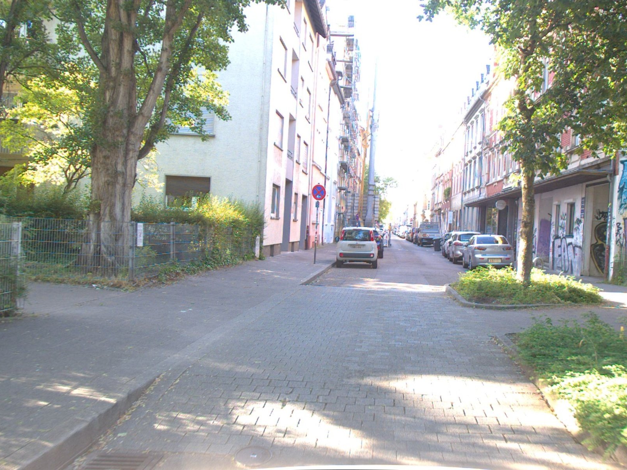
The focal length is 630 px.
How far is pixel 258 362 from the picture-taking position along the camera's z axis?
6465mm

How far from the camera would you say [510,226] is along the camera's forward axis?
36140mm

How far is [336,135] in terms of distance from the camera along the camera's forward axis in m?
51.3

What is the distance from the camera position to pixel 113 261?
1326 centimetres

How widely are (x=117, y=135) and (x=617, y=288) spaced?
45.9 ft

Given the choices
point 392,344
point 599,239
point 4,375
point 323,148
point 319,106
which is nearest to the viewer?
point 4,375

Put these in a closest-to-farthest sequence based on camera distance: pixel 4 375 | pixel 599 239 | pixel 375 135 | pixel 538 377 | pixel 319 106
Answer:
pixel 4 375
pixel 538 377
pixel 599 239
pixel 319 106
pixel 375 135

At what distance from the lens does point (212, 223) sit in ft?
55.2

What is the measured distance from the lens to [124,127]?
43.8ft

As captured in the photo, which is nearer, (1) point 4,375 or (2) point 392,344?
(1) point 4,375

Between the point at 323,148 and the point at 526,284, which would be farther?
the point at 323,148

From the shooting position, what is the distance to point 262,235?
23365 mm

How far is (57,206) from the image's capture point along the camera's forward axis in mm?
16484

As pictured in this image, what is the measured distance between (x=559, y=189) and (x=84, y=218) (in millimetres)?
19865

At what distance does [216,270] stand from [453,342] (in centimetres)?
956

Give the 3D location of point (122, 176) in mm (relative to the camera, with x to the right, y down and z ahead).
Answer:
(-4035, -1187, 13570)

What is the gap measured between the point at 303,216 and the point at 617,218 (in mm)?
19365

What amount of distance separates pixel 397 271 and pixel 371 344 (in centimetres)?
1510

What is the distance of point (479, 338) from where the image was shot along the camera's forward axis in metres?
8.08

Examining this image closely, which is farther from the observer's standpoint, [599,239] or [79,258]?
[599,239]

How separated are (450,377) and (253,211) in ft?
52.8

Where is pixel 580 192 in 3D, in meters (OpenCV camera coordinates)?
(10.38, -1.57, 24.17)

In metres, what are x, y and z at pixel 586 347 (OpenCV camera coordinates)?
(2.61, 1.03, 5.94)
